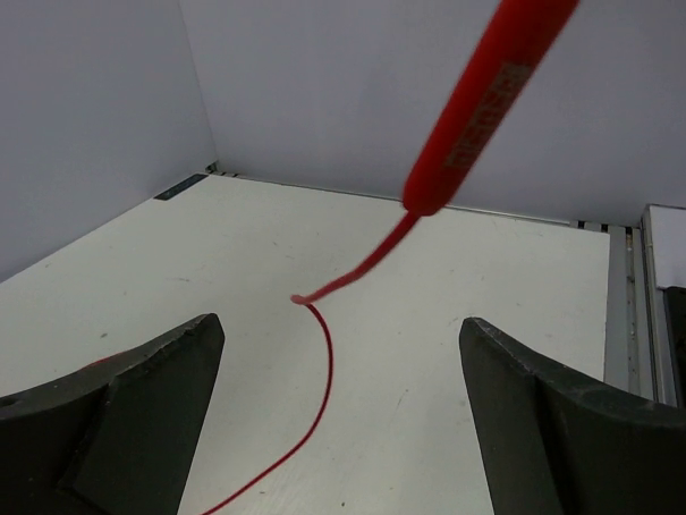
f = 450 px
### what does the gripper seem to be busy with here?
handling a red cord with a handle

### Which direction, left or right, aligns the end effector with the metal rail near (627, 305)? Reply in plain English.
Right, that's it.

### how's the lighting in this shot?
dim and a bit grey

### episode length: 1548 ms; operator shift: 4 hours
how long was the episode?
the episode was 1548 ms long.

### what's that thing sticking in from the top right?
it's a red cylindrical handle with some faded lettering on it.

